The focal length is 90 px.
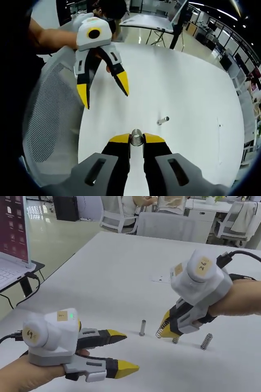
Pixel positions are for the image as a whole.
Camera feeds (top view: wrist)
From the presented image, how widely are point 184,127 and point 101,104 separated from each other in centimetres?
28.6

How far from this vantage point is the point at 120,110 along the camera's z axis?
10.21 inches

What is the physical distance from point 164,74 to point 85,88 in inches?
12.18

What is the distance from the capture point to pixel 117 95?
0.928ft

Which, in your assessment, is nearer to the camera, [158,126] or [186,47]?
[158,126]

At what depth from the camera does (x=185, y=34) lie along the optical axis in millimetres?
3113

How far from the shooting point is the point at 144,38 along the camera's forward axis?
80.37 inches

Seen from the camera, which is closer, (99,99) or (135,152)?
(135,152)

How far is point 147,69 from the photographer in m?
0.352

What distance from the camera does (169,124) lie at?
247 millimetres

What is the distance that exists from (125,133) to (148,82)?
7.74 inches

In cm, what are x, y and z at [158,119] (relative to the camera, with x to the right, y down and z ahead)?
(7.7, 7.1, 25.4)

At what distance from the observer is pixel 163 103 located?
0.281m

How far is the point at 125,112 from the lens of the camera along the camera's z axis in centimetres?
25.9

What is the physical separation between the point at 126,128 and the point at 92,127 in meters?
0.103

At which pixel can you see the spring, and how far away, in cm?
(136, 137), 10.7 cm

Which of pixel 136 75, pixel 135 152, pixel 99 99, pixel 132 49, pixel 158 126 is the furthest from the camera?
pixel 132 49

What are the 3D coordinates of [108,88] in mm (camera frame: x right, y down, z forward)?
(-90, -30, 295)
